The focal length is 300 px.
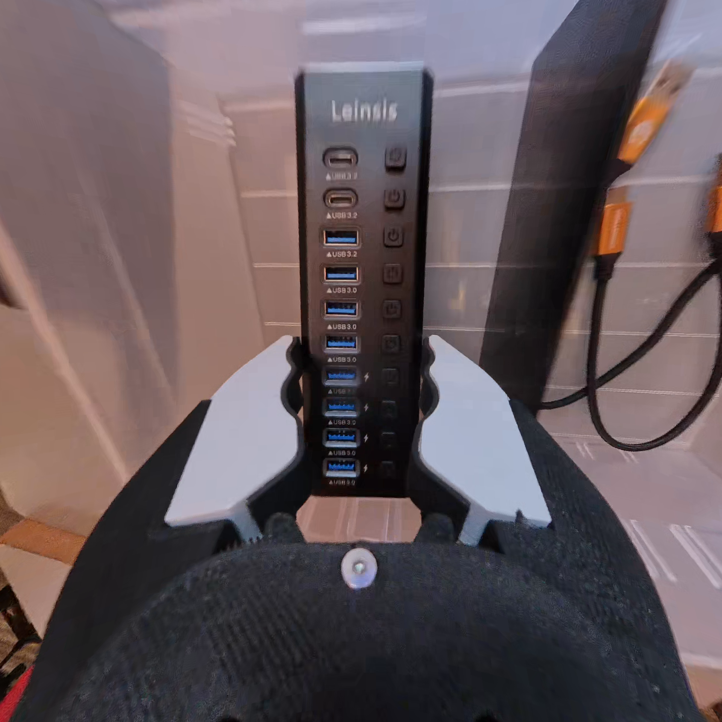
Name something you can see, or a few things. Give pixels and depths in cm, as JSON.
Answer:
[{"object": "long black hub", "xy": [363, 273], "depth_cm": 11.8}]

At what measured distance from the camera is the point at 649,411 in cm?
17.7

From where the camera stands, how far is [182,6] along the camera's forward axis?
125 mm

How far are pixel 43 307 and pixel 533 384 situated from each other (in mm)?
296

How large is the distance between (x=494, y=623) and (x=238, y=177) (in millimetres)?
188

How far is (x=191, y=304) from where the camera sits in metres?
0.189

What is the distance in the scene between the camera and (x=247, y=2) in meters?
0.122

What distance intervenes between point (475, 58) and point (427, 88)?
40 millimetres

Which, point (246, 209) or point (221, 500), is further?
point (246, 209)

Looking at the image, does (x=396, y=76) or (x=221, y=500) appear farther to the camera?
(x=396, y=76)

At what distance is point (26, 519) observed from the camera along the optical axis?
0.336 meters

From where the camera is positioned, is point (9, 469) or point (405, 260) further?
point (9, 469)

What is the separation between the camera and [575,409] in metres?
0.182

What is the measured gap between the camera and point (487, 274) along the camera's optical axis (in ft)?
0.510

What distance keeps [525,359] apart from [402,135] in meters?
0.091

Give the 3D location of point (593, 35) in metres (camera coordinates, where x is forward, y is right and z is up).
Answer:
(0.078, 0.060, 0.084)

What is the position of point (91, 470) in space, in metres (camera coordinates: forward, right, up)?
(0.280, -0.249, -0.102)

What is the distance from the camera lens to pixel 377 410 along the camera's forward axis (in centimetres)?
12.7
